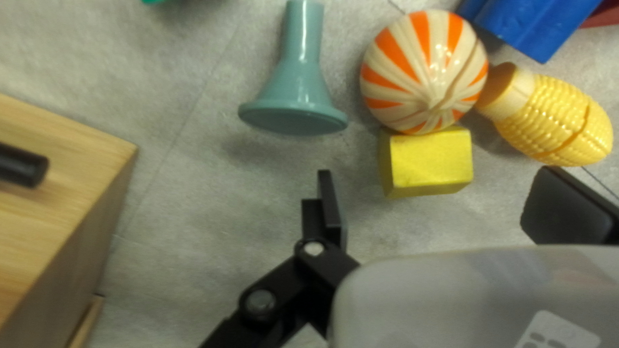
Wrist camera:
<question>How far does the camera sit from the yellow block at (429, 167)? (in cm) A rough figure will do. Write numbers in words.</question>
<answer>seventeen centimetres</answer>
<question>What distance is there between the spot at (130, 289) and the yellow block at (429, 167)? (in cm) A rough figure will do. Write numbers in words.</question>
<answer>twenty-four centimetres</answer>
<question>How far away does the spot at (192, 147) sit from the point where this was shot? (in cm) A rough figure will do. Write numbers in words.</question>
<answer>twenty centimetres</answer>
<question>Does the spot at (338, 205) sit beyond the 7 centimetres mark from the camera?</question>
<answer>yep</answer>
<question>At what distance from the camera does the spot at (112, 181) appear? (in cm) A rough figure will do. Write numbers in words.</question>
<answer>seventeen centimetres</answer>
